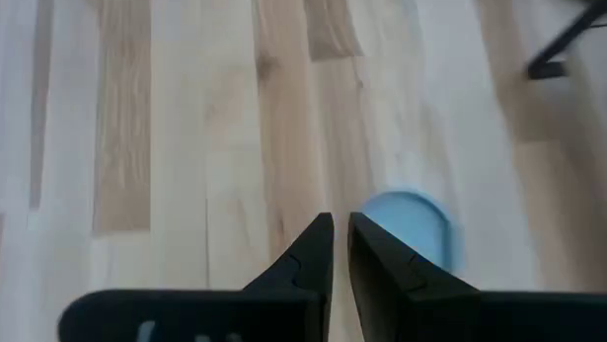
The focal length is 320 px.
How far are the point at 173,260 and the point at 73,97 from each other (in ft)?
0.523

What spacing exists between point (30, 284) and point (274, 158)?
0.657 ft

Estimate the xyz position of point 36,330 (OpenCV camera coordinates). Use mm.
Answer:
(-189, 113, 229)

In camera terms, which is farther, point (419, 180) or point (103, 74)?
point (103, 74)

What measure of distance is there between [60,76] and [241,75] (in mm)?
154

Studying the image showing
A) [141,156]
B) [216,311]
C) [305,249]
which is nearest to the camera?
[216,311]

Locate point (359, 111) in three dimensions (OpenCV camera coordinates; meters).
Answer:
(0.041, -0.044, 0.235)

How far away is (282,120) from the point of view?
0.240 meters

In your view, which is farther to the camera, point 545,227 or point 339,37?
point 339,37

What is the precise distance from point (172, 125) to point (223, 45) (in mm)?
75

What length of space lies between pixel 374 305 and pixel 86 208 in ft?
0.800

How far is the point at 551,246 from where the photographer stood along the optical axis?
20.2 cm

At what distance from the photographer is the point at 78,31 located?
27.7cm

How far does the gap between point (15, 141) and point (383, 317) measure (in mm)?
317

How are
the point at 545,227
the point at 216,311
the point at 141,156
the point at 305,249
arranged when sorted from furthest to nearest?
the point at 141,156 > the point at 545,227 > the point at 305,249 > the point at 216,311

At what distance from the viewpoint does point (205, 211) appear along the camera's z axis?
0.233 m

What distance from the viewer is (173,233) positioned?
9.13 inches

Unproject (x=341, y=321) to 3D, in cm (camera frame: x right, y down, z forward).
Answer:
(2.5, 9.8, 20.9)

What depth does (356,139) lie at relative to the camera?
0.758 feet

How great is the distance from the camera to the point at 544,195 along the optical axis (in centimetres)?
20.9

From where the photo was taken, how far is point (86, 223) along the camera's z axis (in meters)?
0.240

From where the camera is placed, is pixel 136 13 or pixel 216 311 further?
pixel 136 13

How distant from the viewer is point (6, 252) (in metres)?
0.242
